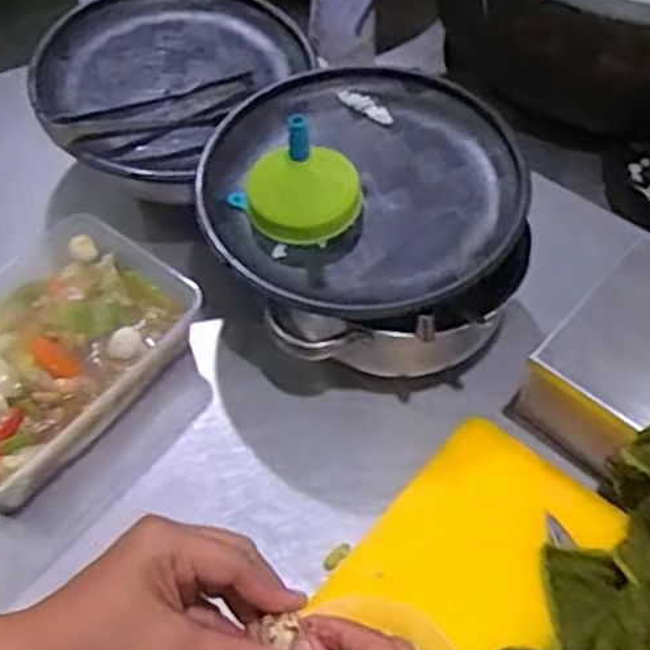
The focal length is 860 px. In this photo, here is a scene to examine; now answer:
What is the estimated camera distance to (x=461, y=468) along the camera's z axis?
60.5 centimetres

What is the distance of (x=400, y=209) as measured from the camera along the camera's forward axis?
682 mm

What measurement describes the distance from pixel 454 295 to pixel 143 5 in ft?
1.422

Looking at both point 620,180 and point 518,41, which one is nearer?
point 620,180

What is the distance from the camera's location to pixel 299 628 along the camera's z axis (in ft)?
1.364

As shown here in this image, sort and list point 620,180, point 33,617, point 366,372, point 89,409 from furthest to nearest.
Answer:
point 620,180 → point 366,372 → point 89,409 → point 33,617

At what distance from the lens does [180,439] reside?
655 mm

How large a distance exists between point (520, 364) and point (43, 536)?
1.278 ft

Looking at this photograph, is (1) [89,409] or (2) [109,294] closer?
(1) [89,409]

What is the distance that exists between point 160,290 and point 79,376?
0.097 m

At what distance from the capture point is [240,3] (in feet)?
2.729

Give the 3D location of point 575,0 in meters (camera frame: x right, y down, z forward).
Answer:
(0.241, -0.312, 0.839)

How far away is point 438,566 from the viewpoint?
0.563 meters

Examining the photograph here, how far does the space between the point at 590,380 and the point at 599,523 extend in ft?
0.332

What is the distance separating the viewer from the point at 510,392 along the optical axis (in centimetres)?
69.9

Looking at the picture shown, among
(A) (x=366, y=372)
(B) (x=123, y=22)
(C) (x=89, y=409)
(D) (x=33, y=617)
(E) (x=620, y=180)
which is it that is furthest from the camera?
(E) (x=620, y=180)

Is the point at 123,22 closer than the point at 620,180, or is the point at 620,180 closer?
the point at 123,22

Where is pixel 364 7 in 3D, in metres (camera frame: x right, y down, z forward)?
(0.043, -0.342, 0.931)

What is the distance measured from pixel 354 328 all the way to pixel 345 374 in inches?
3.03

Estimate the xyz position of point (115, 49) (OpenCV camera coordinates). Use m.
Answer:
(-0.194, -0.257, 0.795)

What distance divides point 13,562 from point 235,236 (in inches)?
11.21

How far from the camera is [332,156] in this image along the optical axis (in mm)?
658

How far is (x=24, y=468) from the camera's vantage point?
0.577 metres
